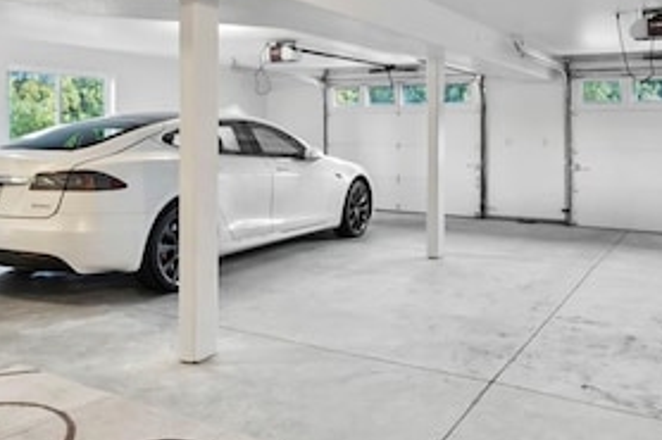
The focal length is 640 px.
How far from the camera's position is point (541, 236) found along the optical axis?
7.84 metres

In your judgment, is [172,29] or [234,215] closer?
[234,215]

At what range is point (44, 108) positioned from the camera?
27.4 feet

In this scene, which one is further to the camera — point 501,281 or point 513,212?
point 513,212

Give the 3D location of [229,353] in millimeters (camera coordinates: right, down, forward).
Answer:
(-557, 714, 3759)

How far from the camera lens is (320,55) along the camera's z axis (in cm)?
857

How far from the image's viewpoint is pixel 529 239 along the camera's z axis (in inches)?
301

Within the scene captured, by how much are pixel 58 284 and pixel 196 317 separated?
89.5 inches

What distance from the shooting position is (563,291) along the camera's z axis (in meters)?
5.14

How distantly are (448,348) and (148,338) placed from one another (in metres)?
1.77

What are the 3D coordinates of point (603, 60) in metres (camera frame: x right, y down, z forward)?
(3.67, -2.16, 8.31)

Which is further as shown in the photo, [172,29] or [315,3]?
[172,29]

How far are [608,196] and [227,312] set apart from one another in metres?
6.05

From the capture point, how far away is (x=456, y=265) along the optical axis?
6145mm

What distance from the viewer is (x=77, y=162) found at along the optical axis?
4.44m

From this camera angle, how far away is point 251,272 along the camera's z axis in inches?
227

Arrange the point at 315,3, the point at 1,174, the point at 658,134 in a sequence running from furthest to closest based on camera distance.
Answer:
the point at 658,134 → the point at 1,174 → the point at 315,3

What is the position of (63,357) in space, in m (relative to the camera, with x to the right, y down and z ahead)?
(-1.45, 0.72, 3.71)

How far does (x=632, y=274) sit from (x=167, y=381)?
4.21 m

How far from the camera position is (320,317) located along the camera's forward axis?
14.5 feet

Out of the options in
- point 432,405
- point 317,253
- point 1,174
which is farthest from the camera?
point 317,253

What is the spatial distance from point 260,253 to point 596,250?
3.54m

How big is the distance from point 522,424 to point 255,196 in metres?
3.35
